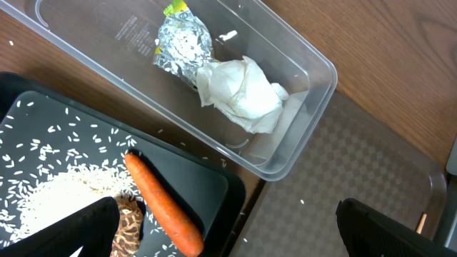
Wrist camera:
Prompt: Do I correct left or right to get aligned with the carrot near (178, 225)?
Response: left

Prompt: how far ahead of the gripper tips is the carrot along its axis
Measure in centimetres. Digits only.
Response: 10.9

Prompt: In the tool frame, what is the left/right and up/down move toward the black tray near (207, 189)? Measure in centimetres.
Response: left by 2.8, down by 12.2

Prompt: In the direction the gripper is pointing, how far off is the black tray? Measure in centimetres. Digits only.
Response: 15.4

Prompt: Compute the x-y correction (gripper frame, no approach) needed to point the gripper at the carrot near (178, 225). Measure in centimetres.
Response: left by 5.5, down by 13.5

